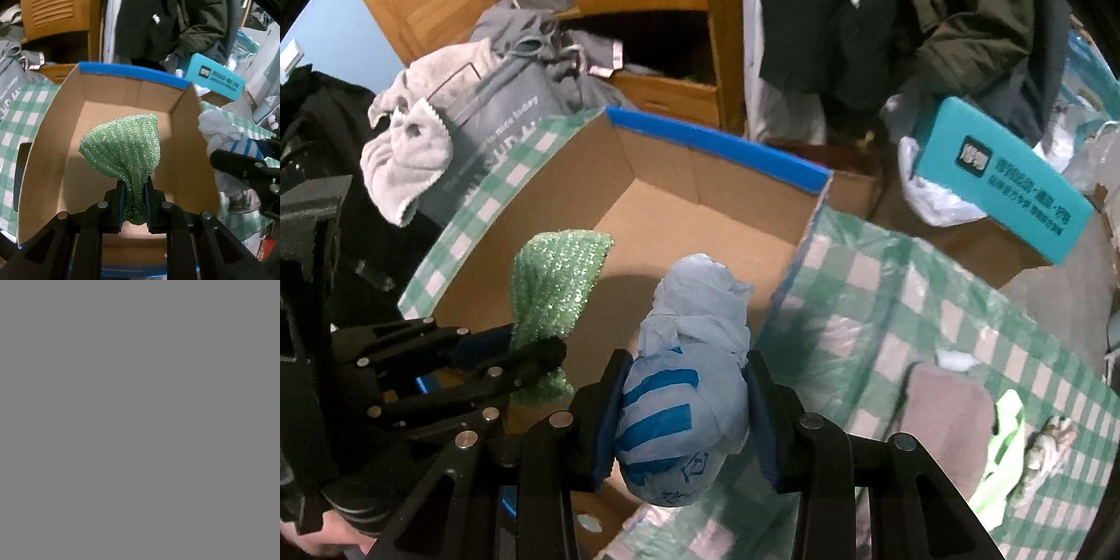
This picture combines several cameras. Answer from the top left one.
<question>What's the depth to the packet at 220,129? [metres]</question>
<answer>Depth: 0.108 metres.</answer>
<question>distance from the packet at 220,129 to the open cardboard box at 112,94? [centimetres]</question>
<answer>Around 23.1 centimetres.</answer>
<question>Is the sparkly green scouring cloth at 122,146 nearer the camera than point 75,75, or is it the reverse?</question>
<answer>The sparkly green scouring cloth at 122,146 is closer.</answer>
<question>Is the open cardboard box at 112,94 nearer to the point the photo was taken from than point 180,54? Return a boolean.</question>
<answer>True</answer>
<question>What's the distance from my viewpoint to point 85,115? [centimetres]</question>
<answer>The camera is 27.4 centimetres from point 85,115.</answer>
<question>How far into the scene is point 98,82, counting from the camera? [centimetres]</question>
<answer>24.1 centimetres, roughly.</answer>
